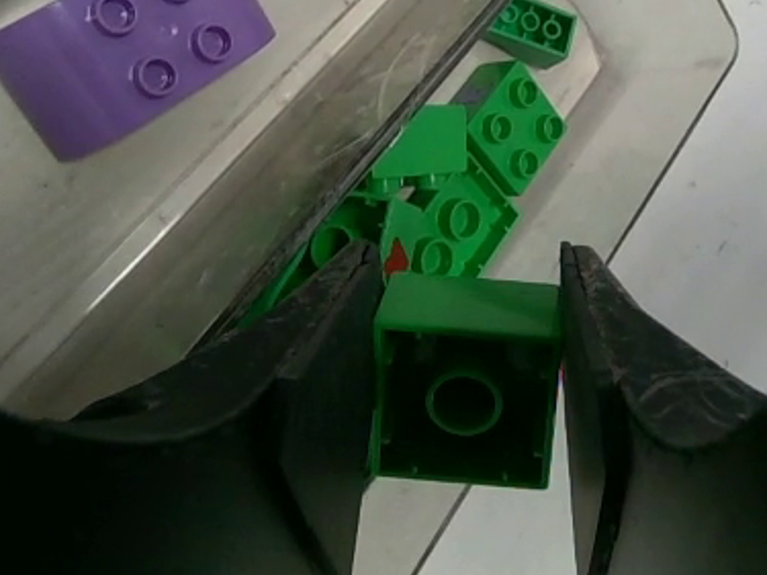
**Question:** Suppose you stand behind the camera facing the same way. Which shoulder, right or left, is the purple lego at pixel (121, 50) closer to?
**Answer:** left

**Question:** Say the purple lego at pixel (121, 50) is blown rightward. Does it drift toward the middle or the edge of the image?
**Answer:** the middle

**Question:** Calling sorted(objects, key=lambda o: o.y) on pixel coordinates with y pointing down, which is last, the green lego at pixel (467, 348) or the purple lego at pixel (121, 50)?
**Answer:** the green lego

**Question:** Is it correct to say that the green lego at pixel (467, 348) sits nearer to the camera than the green brick at pixel (518, 127)?
**Answer:** yes

**Question:** In a 1x2 grid whose cells are indexed by decreasing x, which cell contains the green brick at pixel (518, 127), column 0 or column 1?
**Answer:** column 0

